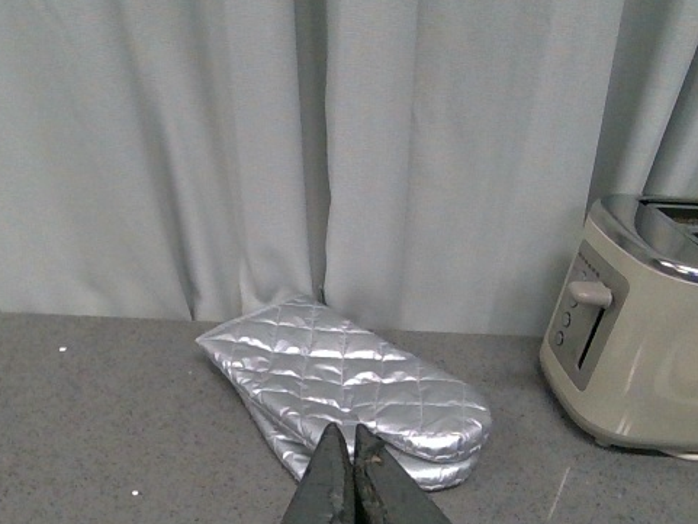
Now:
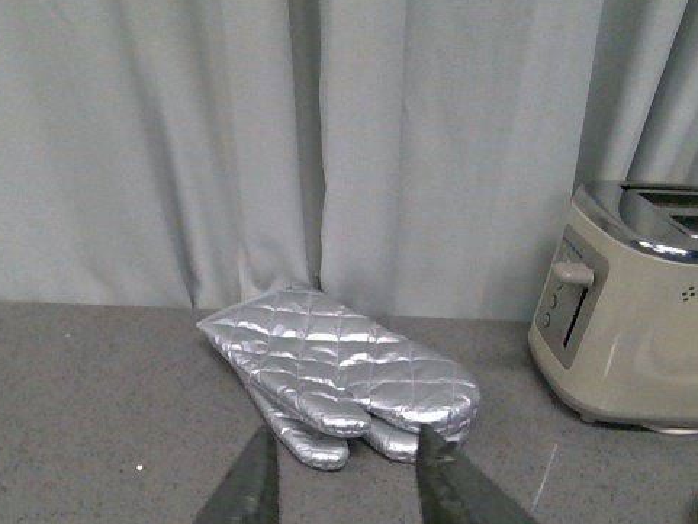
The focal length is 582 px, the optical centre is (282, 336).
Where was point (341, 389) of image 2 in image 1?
[346, 411]
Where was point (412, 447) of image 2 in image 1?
[420, 474]
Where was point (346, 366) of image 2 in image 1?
[351, 385]
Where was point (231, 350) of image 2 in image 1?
[231, 367]
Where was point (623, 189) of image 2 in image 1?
[641, 203]
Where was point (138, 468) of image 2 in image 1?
[134, 493]
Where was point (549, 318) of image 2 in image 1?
[562, 337]
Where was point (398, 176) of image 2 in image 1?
[406, 187]
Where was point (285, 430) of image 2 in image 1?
[287, 454]
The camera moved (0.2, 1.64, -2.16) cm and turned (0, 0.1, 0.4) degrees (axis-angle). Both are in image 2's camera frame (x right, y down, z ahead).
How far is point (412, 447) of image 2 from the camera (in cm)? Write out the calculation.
In image 1: (420, 474)
Lens distortion: small
Without the rotation = (420, 474) rotated by (0, -0.1, -0.4) degrees = (420, 473)
Parallax in y = 473 - 447 = 26 px
Pixels from centre = 473 - 336 = 137 px
Depth = (focal length · move down - pixels from centre · move ahead) / parallax = (582 · 1.64 - 137 · (-2.16)) / 26 = (954.48 - (-295.92)) / 26 = 1250.4 / 26 = 48.1 cm
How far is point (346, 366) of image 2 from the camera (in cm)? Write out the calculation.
In image 1: (351, 385)
Lens distortion: small
Without the rotation = (351, 385) rotated by (0, -0.1, -0.4) degrees = (350, 385)
Parallax in y = 385 - 366 = 19 px
Pixels from centre = 385 - 336 = 49 px
Depth = (focal length · move down - pixels from centre · move ahead) / parallax = (582 · 1.64 - 49 · (-2.16)) / 19 = (954.48 - (-105.84)) / 19 = 1060.32 / 19 = 55.8 cm
